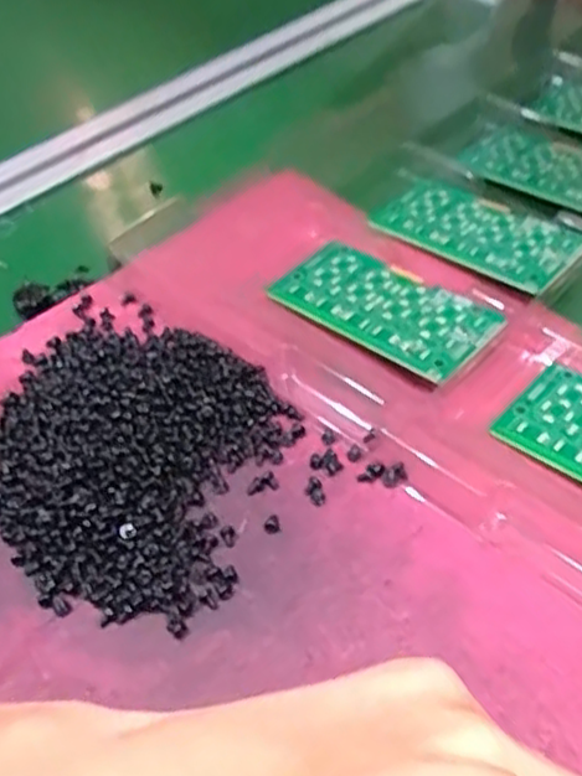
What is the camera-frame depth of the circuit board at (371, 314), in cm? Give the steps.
Edges: (300, 262), (481, 352)
Real span parallel to the image plane ≈ 8.6 cm
Span in pixels = √((481 − 300)² + (352 − 262)²) = 202 px
Focal length ≈ 830 px
Depth = focal length × real span / span in pixels = 830 × 8.6 / 202 = 35.3 cm
